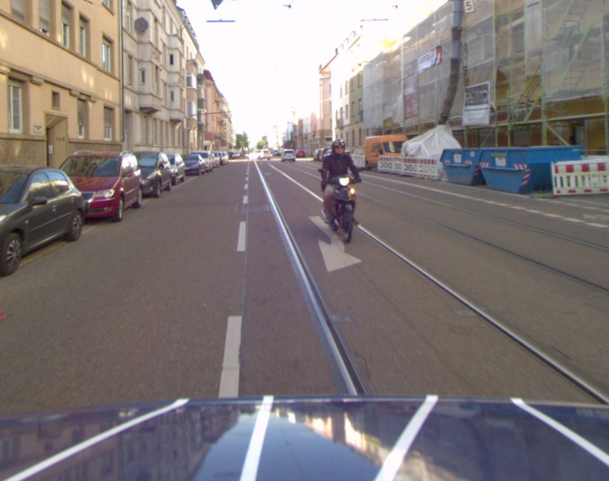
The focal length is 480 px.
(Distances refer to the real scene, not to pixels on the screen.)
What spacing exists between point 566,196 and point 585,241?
6.89 m

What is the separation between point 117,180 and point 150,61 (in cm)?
2094

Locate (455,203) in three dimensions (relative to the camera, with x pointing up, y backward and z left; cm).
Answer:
(113, -1425, -426)

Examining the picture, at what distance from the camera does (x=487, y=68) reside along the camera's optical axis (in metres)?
22.1

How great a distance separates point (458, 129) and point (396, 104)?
11.1m

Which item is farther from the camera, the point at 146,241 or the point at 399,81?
the point at 399,81

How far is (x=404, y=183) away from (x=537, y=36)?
783 cm

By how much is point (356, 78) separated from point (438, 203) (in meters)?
47.0

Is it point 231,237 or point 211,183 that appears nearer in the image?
point 231,237

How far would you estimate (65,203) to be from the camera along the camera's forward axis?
8.21 meters

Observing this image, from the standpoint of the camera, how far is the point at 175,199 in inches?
672

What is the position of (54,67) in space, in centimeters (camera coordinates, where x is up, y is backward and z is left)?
(608, -1584, 895)

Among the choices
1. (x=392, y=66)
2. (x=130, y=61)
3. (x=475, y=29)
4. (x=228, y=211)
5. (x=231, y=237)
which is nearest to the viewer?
(x=231, y=237)

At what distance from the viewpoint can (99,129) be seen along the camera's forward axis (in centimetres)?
2135

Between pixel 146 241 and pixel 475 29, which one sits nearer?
pixel 146 241

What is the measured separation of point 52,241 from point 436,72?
25267 millimetres

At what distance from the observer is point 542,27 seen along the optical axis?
1782 centimetres

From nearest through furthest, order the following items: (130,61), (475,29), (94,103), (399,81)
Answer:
1. (94,103)
2. (475,29)
3. (130,61)
4. (399,81)

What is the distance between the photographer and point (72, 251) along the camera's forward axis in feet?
28.2

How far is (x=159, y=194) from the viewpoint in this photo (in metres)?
16.7

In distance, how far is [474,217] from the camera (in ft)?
37.2

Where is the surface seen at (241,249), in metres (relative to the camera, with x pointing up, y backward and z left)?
(-0.12, -8.25, 1.09)

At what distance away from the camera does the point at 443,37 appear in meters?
26.6
